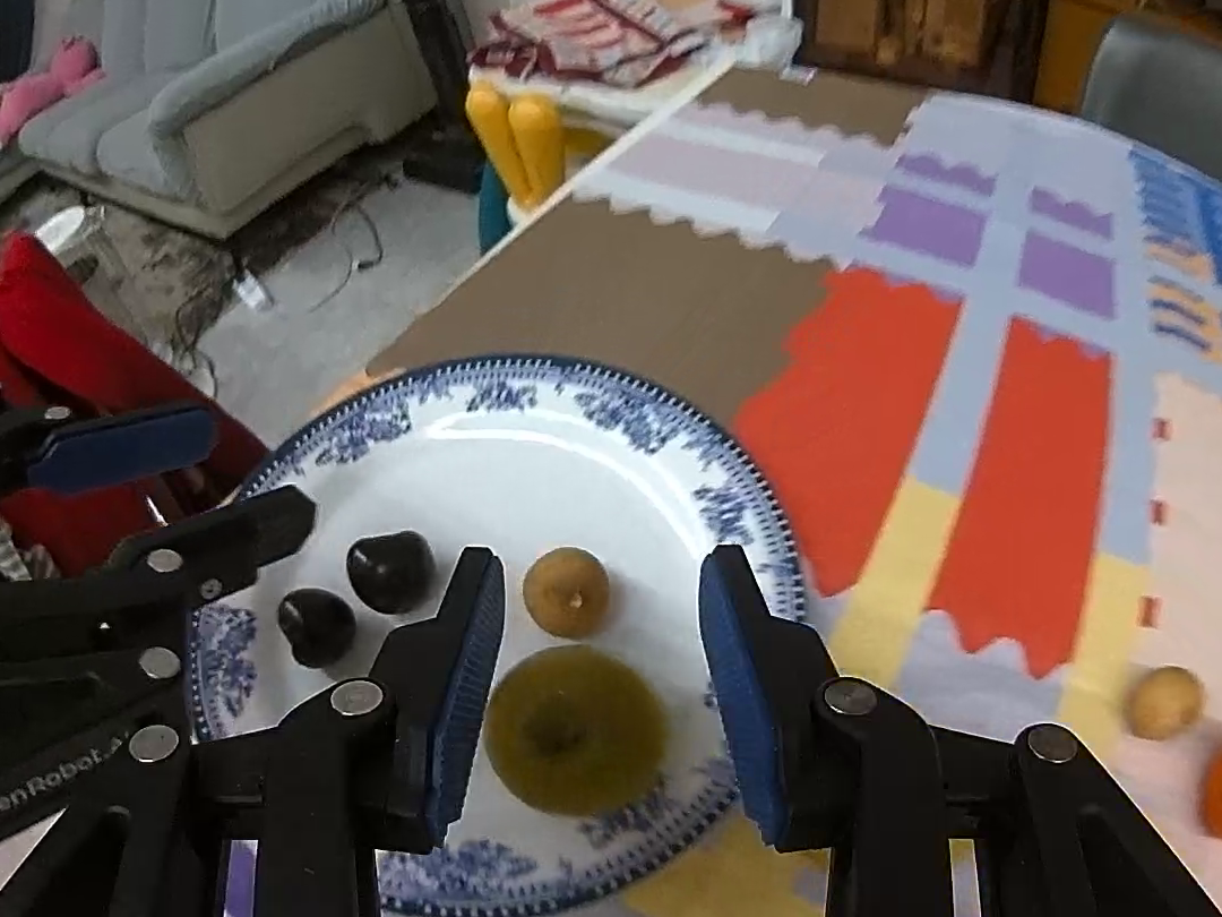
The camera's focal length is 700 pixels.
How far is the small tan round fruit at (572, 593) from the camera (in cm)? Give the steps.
Real size ≈ 2.7 cm
Edge pixels: (523, 593), (609, 593)
Apparent size = 609 - 523 = 86 px
Distance from the camera = focal length · real size / apparent size = 700 · 2.7 / 86 = 22.0 cm
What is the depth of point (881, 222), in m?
0.364
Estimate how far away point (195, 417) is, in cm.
16.4
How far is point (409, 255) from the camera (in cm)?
167.3
